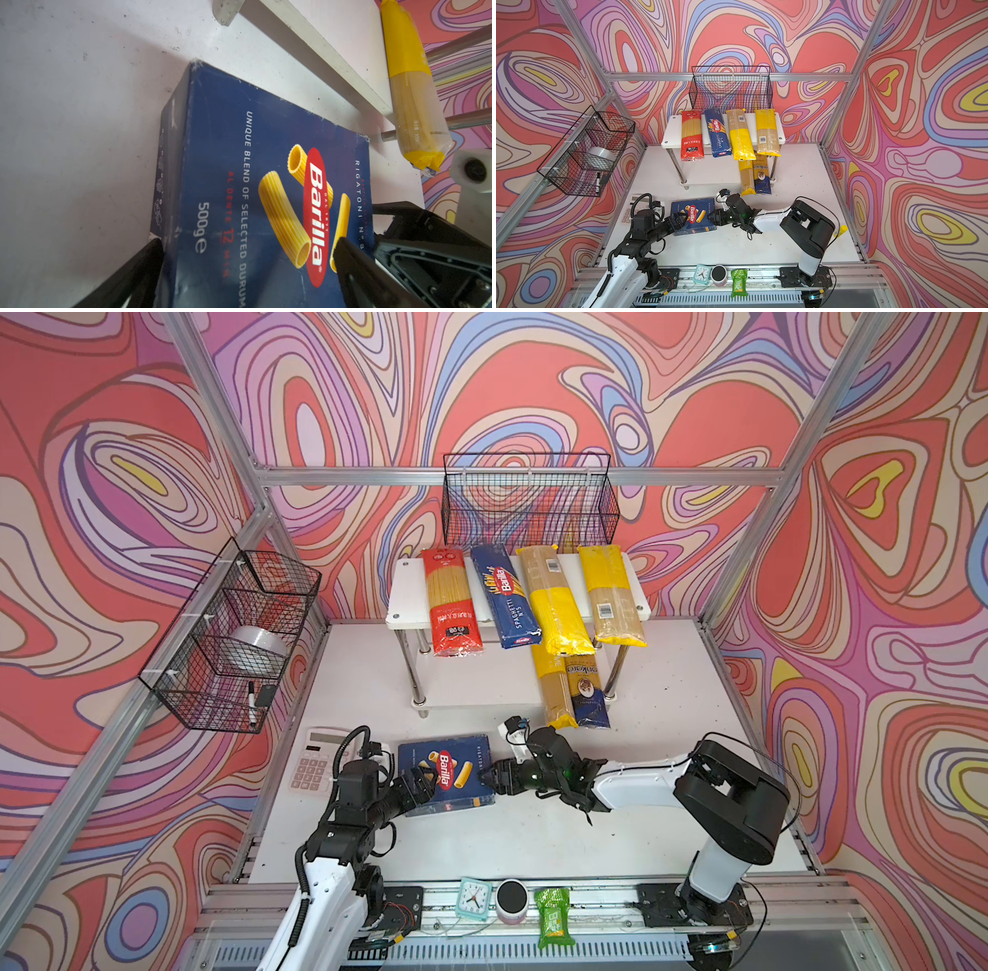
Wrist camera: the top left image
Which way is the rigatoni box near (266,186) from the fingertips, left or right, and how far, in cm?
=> Looks like 1.1 centimetres right.
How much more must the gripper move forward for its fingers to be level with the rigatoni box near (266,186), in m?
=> 0.017 metres more.
